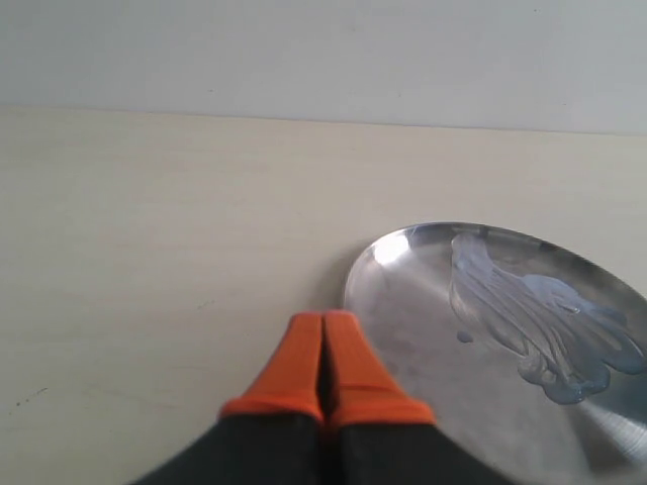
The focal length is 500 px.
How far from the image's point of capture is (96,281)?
0.372 meters

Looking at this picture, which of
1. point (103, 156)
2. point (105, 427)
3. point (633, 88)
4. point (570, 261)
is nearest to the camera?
point (105, 427)

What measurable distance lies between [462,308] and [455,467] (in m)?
0.341

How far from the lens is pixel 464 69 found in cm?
66.9

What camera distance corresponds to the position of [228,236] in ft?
1.435

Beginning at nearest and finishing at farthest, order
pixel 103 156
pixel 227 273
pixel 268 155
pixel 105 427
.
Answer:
1. pixel 105 427
2. pixel 227 273
3. pixel 103 156
4. pixel 268 155

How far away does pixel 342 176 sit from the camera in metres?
0.555

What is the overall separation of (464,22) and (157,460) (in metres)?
0.589

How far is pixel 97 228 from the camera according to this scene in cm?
42.6

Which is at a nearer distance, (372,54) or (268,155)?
(268,155)

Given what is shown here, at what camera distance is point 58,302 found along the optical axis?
351 mm

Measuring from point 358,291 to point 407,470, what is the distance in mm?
328

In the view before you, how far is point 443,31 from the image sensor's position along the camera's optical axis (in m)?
0.636

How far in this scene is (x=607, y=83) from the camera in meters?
0.709

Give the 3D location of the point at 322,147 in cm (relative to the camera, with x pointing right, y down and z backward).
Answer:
(0.1, -9.0, -61.1)

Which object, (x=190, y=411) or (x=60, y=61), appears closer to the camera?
(x=190, y=411)

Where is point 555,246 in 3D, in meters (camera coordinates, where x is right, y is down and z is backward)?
(0.210, 0.024, -0.451)

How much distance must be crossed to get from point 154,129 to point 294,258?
286 mm

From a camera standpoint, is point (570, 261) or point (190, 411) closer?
point (190, 411)

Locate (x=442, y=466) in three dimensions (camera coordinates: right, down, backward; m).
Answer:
(0.015, 0.031, -0.063)

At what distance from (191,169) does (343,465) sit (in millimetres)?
490

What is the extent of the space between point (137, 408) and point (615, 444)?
11.23 inches

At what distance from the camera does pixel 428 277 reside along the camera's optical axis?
0.416 meters
